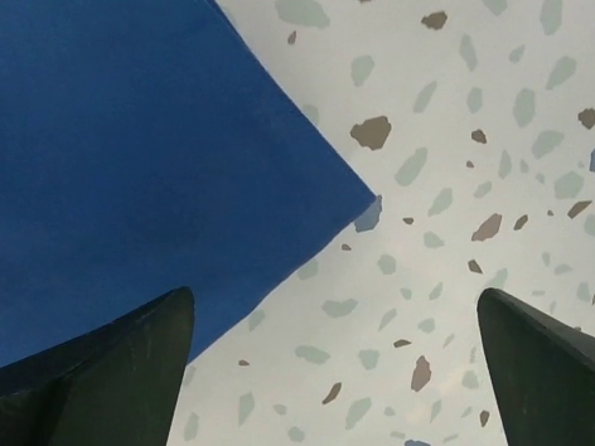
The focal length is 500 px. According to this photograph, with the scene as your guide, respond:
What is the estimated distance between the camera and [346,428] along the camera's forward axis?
0.264 metres

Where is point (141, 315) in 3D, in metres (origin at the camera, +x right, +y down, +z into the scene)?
(-0.037, 0.022, 0.121)

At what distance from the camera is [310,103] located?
208mm

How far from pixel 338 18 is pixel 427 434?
23.3cm

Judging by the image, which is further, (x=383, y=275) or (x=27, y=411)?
(x=383, y=275)

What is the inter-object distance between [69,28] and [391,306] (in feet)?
0.597

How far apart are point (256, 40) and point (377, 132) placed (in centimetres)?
6.5

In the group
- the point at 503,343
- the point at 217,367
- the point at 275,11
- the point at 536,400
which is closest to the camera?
the point at 536,400

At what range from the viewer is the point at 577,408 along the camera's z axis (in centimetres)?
8.4

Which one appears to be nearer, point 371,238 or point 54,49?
point 54,49

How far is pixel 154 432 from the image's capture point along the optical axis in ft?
0.392

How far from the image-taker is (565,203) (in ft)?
0.891

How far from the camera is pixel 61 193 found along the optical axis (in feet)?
0.602

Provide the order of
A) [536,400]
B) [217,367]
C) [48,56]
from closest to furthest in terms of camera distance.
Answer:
[536,400]
[48,56]
[217,367]

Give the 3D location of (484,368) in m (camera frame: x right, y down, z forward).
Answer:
(0.113, 0.088, 0.287)

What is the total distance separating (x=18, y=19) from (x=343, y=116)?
12.0 cm

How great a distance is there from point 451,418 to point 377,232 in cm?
13.8

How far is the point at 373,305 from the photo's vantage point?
248 mm

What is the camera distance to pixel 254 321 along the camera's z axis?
0.748ft

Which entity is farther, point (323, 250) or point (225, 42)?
point (323, 250)

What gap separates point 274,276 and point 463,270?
0.353ft

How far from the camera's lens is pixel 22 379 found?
83 millimetres

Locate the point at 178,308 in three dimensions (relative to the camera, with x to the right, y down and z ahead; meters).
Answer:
(-0.032, 0.023, 0.139)
